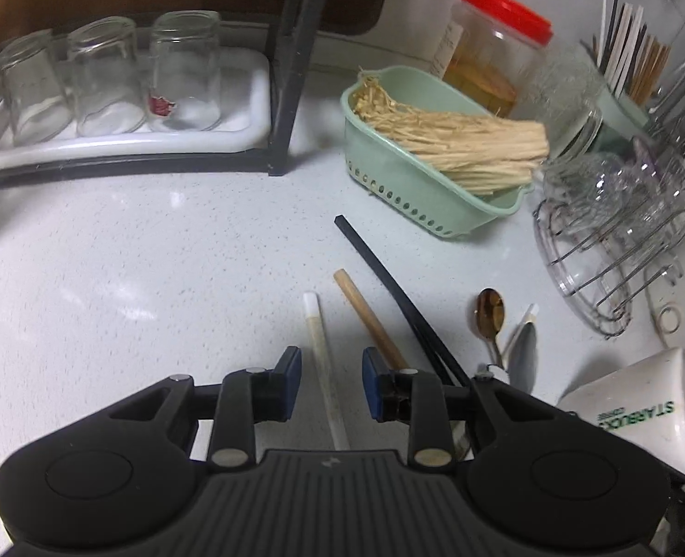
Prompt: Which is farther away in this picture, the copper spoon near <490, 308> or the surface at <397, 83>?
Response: surface at <397, 83>

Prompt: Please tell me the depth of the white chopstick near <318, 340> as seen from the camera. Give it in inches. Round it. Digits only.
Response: 7

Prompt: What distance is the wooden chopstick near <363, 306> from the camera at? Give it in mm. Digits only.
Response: 200

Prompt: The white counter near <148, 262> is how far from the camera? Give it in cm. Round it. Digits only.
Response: 18

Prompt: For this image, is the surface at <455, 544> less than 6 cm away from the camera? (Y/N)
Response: Y.

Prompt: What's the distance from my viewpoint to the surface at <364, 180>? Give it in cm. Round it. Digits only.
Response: 24

